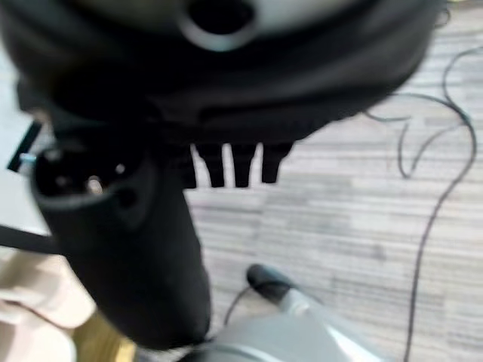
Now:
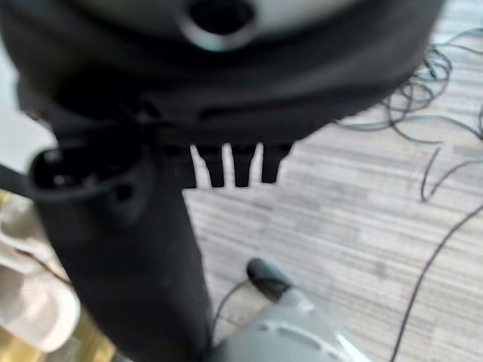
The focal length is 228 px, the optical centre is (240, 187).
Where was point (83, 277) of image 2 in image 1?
on the gripper
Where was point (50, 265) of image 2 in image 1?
[40, 306]
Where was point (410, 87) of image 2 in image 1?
hidden
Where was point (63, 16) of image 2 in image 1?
on the gripper
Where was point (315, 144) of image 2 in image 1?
hidden
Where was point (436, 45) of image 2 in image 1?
hidden
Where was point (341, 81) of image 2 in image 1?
on the gripper
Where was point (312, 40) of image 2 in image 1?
on the gripper
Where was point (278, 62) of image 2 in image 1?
on the gripper
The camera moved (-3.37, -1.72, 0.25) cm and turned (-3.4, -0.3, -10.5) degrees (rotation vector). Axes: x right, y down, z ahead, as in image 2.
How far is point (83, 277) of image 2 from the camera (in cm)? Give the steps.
In image 1: it moves with the camera, so can't triangulate
Depth by eye ≈ 7.1 cm
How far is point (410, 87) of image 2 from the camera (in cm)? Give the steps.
In image 1: hidden, so can't triangulate
Depth by eye ≈ 63.3 cm
